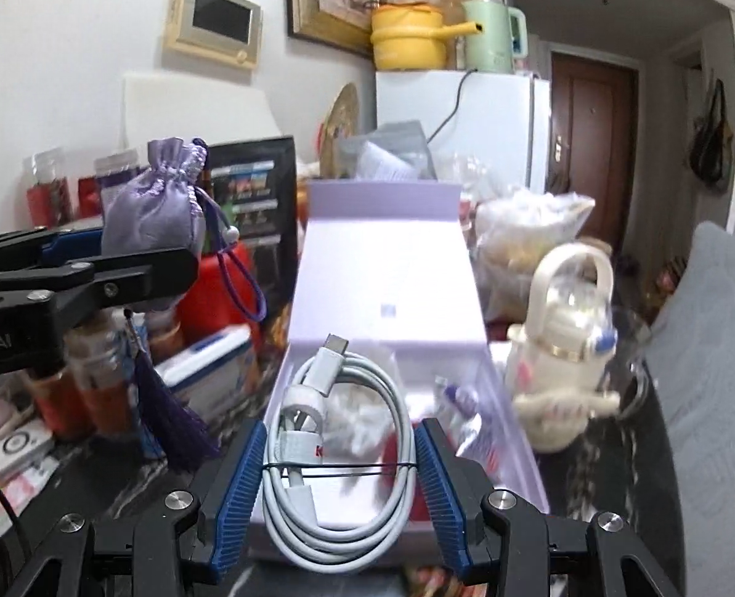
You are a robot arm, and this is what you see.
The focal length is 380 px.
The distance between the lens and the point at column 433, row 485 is 9cm.
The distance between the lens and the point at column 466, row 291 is 45cm.
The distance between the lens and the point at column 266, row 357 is 48cm.
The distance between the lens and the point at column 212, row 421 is 37cm.
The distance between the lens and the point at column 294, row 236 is 52cm.
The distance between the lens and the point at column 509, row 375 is 33cm.
